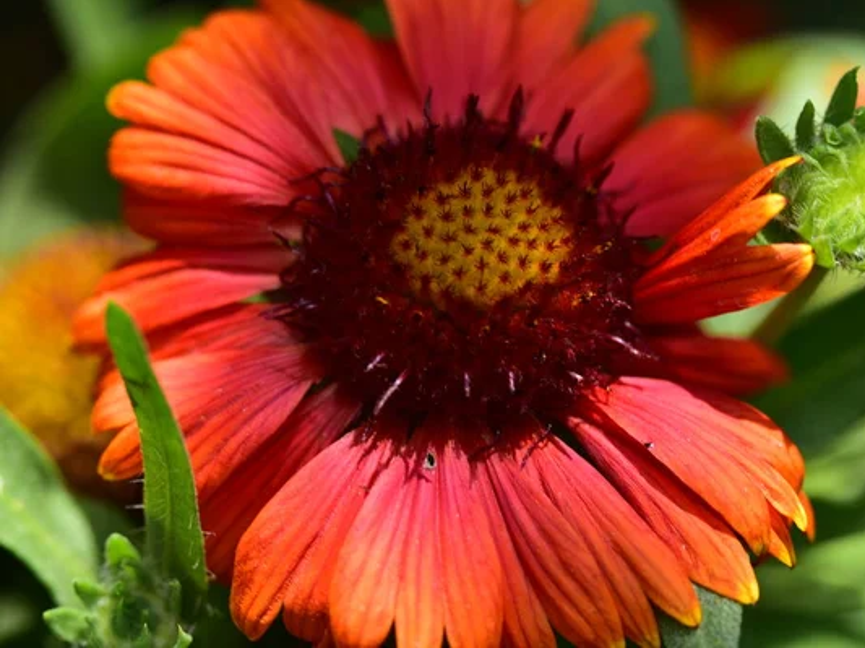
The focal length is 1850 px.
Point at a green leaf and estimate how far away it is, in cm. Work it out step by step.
Position in the image: (163, 466)
Edge pixels: (114, 304), (195, 613)
Apparent span = sqrt((195 - 114)**2 + (613 - 304)**2) = 319 px
True span ~ 2.8 cm
Depth = focal length * true span / apparent span = 1850 * 2.8 / 319 = 16.2 cm
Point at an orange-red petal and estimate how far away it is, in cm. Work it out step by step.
Position in the image: (304, 536)
Edge pixels: (247, 635), (364, 437)
Apparent span = sqrt((364 - 247)**2 + (635 - 437)**2) = 230 px
True span ~ 2.0 cm
Depth = focal length * true span / apparent span = 1850 * 2.0 / 230 = 16.1 cm
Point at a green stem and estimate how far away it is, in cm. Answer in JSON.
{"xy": [789, 309], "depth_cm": 18.7}
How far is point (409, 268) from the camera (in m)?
0.176
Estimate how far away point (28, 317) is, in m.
0.221
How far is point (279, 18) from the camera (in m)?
0.195
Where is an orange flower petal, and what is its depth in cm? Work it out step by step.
Position in the image: (218, 408)
Edge pixels: (101, 463), (314, 366)
Apparent span = sqrt((314 - 101)**2 + (463 - 366)**2) = 234 px
True span ~ 2.2 cm
Depth = focal length * true span / apparent span = 1850 * 2.2 / 234 = 17.4 cm
